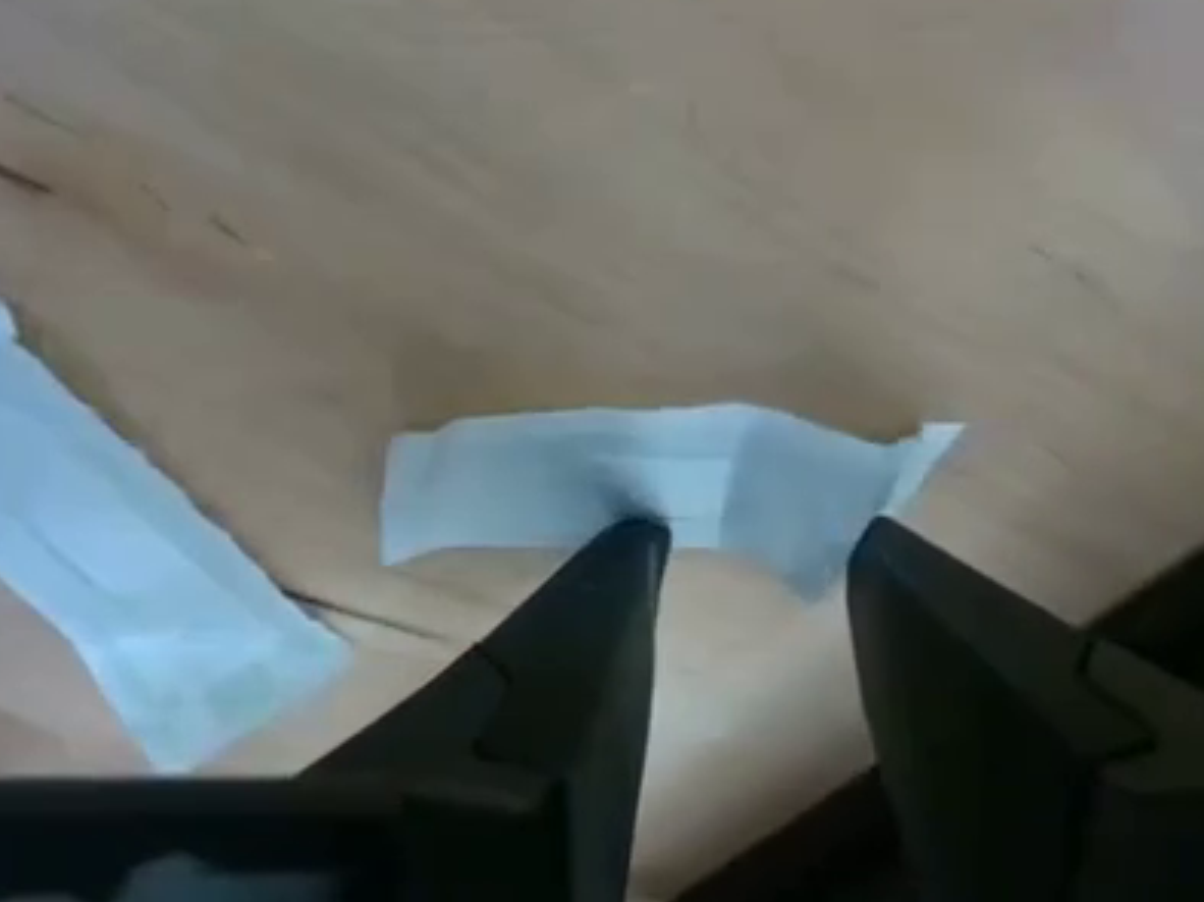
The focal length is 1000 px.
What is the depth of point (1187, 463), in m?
0.099
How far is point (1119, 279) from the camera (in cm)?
8.2
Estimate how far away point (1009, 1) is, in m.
0.064
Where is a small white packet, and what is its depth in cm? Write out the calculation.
Location: (762, 484)
Endpoints: (385, 469), (891, 510)
Apparent size = √((891 - 385)² + (510 - 469)²) = 508 px
Real size ≈ 4.9 cm
Depth = focal length × real size / apparent size = 1000 × 4.9 / 508 = 9.6 cm
